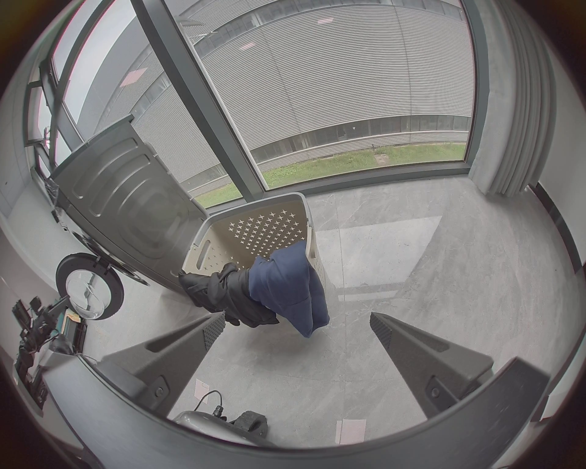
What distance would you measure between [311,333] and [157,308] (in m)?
1.084

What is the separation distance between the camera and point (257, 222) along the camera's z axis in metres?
0.529

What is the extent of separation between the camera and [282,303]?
0.933ft

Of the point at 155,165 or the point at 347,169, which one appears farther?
the point at 347,169

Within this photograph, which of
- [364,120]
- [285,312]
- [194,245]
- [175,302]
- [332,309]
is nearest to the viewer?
[285,312]

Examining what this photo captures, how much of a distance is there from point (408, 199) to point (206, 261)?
3.171 feet

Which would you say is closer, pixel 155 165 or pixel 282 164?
pixel 155 165

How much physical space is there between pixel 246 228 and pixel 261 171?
0.568 m

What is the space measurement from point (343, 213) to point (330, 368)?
686mm

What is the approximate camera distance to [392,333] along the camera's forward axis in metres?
0.075

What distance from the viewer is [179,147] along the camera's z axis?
81.4 centimetres

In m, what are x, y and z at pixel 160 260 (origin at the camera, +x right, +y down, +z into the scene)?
(-0.495, 0.099, 0.476)

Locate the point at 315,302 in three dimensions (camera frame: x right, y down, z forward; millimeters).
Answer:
(47, 147, 323)

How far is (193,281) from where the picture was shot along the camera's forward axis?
1.149ft

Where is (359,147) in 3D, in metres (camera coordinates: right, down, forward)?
(0.373, -0.488, 0.789)

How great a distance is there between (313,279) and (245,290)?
0.153 metres

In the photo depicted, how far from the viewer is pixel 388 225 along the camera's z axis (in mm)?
669

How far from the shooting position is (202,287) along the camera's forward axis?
0.342 m

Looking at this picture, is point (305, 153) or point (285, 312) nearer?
point (285, 312)

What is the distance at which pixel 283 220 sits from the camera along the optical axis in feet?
1.695

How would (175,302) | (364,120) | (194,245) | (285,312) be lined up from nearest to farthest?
(285,312)
(194,245)
(364,120)
(175,302)

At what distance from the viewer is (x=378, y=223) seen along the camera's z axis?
0.697m

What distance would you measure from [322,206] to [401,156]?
1.936ft
